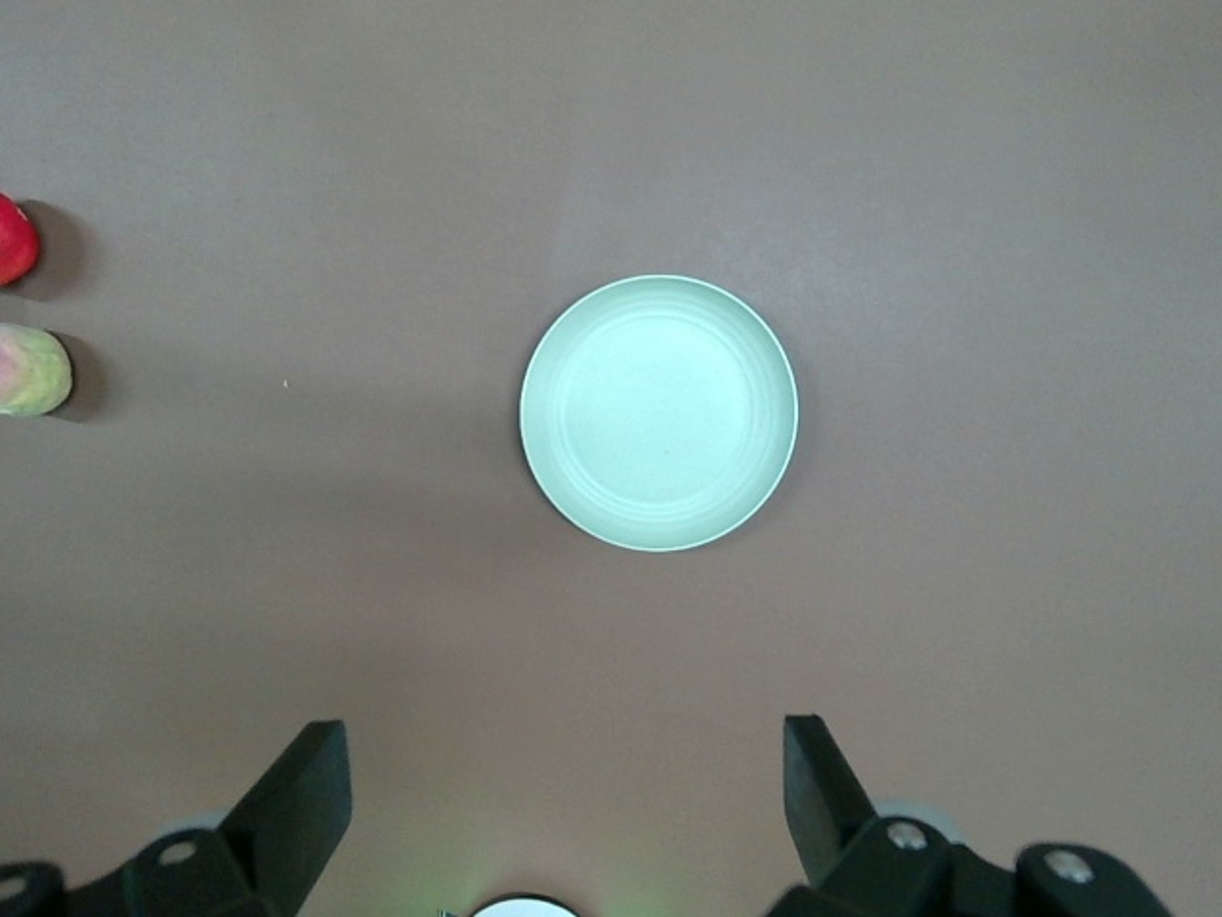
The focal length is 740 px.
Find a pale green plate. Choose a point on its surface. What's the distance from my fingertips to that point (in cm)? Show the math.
Where the fingertips would meet: pixel (567, 730), depth ≈ 16.4 cm
Pale green plate: pixel (657, 411), depth ≈ 61.3 cm
Forward = object depth − fingertip depth = 61.3 − 16.4 = 44.9 cm
Right of the fingertips ≈ 4.6 cm
Down from the fingertips ≈ -10.1 cm
Distance = √(forward² + right² + down²) = √(44.9² + 4.6² + (-10.1)²) = 46.3 cm
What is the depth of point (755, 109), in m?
0.576
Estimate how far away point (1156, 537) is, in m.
0.621
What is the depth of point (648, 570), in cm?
64.1
